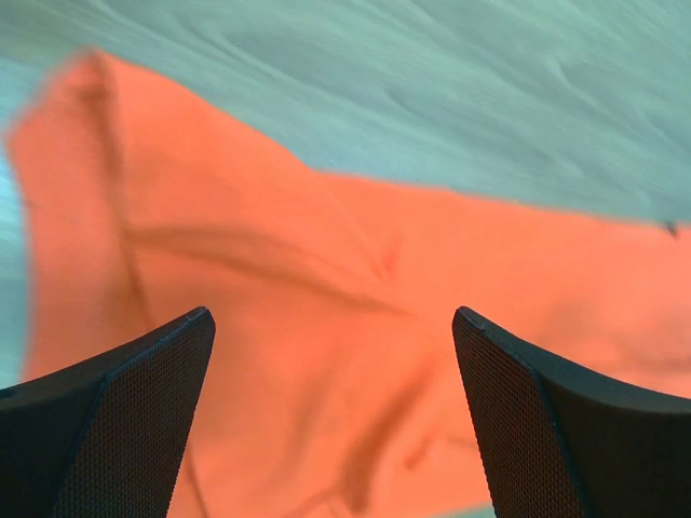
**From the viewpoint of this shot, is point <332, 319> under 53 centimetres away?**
Yes.

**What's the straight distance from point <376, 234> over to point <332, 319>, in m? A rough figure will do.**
Approximately 0.06 metres.

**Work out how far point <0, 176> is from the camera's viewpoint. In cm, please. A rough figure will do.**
Approximately 17 centimetres.

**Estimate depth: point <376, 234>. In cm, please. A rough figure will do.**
Approximately 25 centimetres.

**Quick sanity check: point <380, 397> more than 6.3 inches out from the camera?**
Yes.

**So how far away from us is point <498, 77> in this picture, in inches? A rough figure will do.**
Approximately 11 inches.

